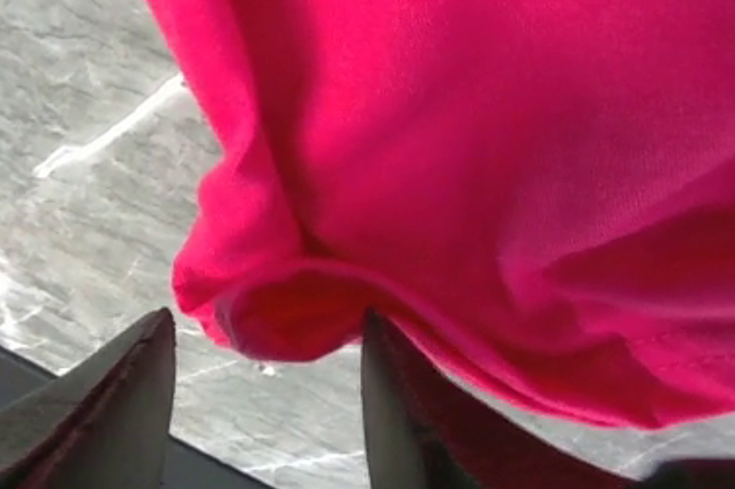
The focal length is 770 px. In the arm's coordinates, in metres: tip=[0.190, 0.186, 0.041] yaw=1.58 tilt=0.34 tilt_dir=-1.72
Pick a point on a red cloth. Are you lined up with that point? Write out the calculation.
Red cloth: pixel (535, 39)
Where the gripper would land: (296, 257)
Offset right in the picture ≈ 0.037 m
Offset up in the picture ≈ 0.058 m
Picture right, in the arm's axes = (cos(yaw), sin(yaw)) = (cos(1.58), sin(1.58)) = (-0.009, 1.000)
Picture up, in the arm's axes = (-sin(yaw), cos(yaw)) = (-1.000, -0.009)
Move = offset right * picture right + offset up * picture up = 0.037 * (-0.009, 1.000) + 0.058 * (-1.000, -0.009) = (-0.058, 0.036) m
New position = tip + move = (0.190, 0.186) + (-0.058, 0.036) = (0.132, 0.222) m
Distance to move = sqrt((-0.058)^2 + 0.036^2) = 0.068 m
Lined up (within 0.02 m)? 0.068 >= 0.02, so no
